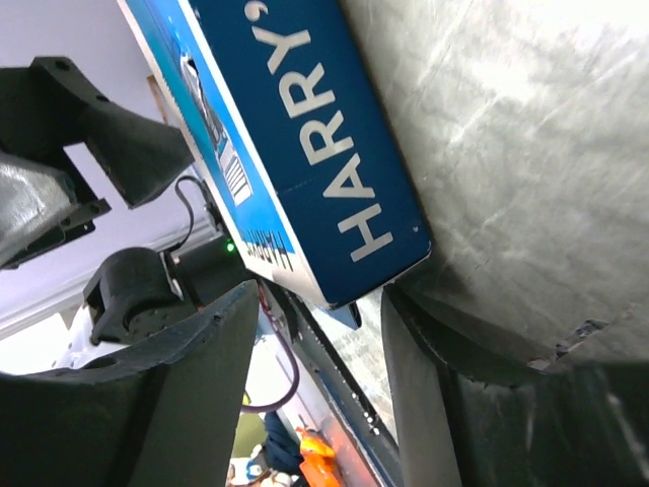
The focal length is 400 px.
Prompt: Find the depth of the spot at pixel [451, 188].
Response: Approximately 9.2 cm

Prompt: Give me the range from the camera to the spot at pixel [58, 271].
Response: Approximately 67.8 cm

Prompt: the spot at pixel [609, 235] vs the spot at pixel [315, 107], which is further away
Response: The spot at pixel [315, 107]

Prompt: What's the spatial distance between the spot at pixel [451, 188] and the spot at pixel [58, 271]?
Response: Approximately 77.2 cm

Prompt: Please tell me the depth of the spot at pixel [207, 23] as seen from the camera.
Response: Approximately 8.5 cm

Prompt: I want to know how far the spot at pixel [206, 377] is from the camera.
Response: Approximately 9.0 cm

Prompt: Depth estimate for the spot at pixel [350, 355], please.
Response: Approximately 25.6 cm

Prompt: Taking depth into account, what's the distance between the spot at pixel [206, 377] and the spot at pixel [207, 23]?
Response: Approximately 7.8 cm

